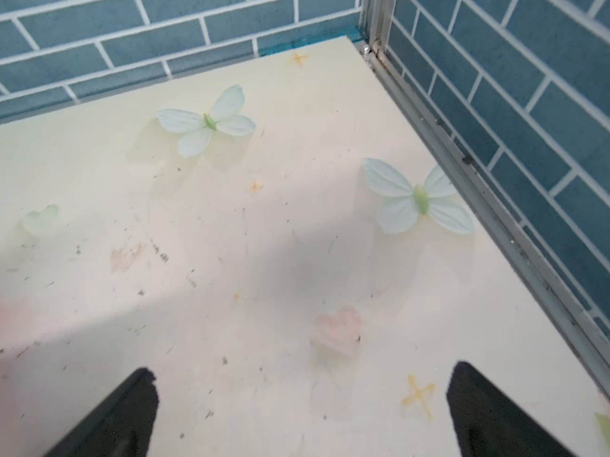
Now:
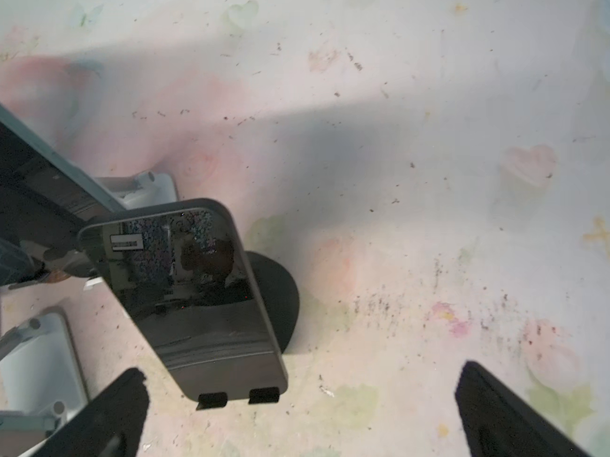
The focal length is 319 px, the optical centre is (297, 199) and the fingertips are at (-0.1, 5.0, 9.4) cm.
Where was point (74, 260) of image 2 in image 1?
out of view
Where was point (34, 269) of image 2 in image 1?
out of view
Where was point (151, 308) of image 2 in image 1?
out of view
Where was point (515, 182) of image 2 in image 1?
[329, 355]
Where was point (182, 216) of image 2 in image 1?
out of view
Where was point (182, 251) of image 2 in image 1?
out of view
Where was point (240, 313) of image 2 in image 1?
out of view
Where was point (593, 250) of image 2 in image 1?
[414, 416]
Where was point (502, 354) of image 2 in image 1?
out of view
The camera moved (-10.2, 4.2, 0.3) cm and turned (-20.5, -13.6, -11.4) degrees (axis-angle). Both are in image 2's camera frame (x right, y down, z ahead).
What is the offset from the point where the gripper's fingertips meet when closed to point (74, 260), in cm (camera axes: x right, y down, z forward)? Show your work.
Same point in image 1: out of view, so can't triangulate
Depth ~ 23.9 cm
Right of the camera ~ -16.8 cm
Down from the camera ~ 4.3 cm
Offset = (right, down, depth) - fingertips = (-16.8, 4.3, 23.9) - (-0.1, 5.0, 9.4) = (-16.7, -0.7, 14.5) cm
Between the fingers? no
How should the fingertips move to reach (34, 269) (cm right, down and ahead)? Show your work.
Same point in image 1: out of view, so can't triangulate
Depth ~ 24.7 cm
Right of the camera ~ -20.5 cm
Down from the camera ~ 5.1 cm
Offset = (right, down, depth) - fingertips = (-20.5, 5.1, 24.7) - (-0.1, 5.0, 9.4) = (-20.4, 0.1, 15.3) cm
Between the fingers? no
